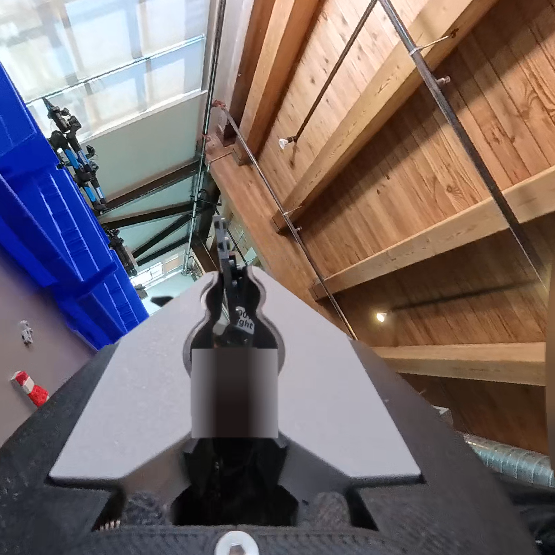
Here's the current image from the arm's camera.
Input: the depth at the spot at pixel (x=30, y=68) (meters)?
Output: 3.12 meters
Input: Work out whether the spot at pixel (x=447, y=242) or the spot at pixel (x=439, y=356) is the more distant one.
Output: the spot at pixel (x=439, y=356)
Input: How far does the camera sit from the spot at pixel (x=407, y=371) (meters)?
Output: 4.34 meters
Input: Any idea how far the spot at pixel (x=439, y=356) is from the spot at pixel (x=77, y=274) (meters)?
Output: 3.95 meters
Input: Find the distance between the spot at pixel (x=77, y=274) and the camera. Measure in meters.
Output: 0.48 meters
Input: Estimate how far from the lens the spot at pixel (x=279, y=4) is. Measure in meters.
Output: 3.49 meters
Input: So how far away from us is the spot at pixel (x=146, y=6) in this picture (meters)?
Output: 3.32 meters
Input: Now find how far the spot at pixel (x=447, y=242) is from the spot at pixel (x=146, y=6). Measure in meters.
Output: 3.26 meters
